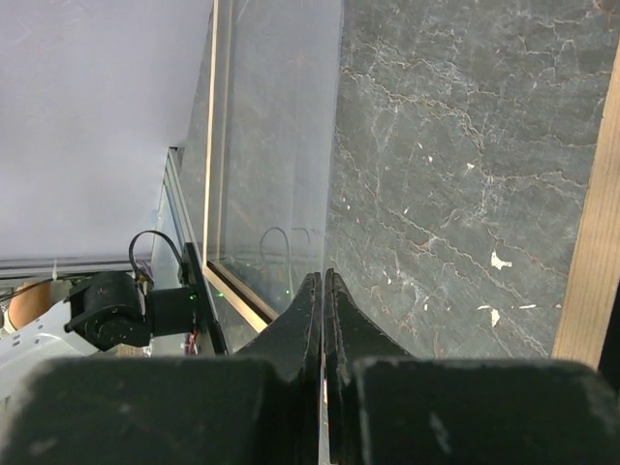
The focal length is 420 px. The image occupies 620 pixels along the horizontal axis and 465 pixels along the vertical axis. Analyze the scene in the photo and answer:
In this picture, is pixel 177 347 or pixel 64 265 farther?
pixel 64 265

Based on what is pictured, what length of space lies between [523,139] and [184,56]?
59.8cm

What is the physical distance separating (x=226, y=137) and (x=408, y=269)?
12.79 inches

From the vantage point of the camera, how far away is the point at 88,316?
1.591 feet

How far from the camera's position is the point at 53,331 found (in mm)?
493

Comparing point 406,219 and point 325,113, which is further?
point 325,113

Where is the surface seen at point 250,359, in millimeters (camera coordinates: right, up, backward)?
(-5, -11, -35)

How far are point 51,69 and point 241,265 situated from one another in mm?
412

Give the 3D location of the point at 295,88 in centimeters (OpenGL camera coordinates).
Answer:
(-1.1, 11.6, -34.0)

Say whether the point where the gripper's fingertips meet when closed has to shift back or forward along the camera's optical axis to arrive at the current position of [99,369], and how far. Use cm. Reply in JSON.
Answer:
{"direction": "back", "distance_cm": 11.5}

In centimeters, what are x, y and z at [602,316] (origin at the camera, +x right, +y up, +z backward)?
(9.9, -2.8, -13.7)

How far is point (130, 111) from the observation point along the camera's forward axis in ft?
2.229

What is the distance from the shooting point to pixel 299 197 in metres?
0.340

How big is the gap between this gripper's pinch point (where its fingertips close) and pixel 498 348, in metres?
0.092

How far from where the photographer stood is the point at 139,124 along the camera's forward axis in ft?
2.294

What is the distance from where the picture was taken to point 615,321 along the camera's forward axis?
134 millimetres

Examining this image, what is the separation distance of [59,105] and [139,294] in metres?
0.325

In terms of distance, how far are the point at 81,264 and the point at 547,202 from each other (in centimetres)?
88.3

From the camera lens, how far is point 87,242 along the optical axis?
0.833m

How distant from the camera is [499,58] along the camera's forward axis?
7.02 inches

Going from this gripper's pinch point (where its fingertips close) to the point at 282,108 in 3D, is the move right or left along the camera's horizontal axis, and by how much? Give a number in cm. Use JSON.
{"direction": "left", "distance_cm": 2.8}

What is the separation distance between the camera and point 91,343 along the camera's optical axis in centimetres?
50.7

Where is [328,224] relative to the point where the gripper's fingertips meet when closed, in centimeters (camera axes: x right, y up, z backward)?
(0.9, 2.3, -15.2)

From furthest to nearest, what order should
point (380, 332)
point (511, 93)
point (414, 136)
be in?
point (414, 136)
point (511, 93)
point (380, 332)

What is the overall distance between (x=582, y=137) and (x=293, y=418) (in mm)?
154

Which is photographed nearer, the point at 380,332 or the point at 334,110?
the point at 380,332

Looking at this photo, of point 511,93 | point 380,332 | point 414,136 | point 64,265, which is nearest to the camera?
point 380,332
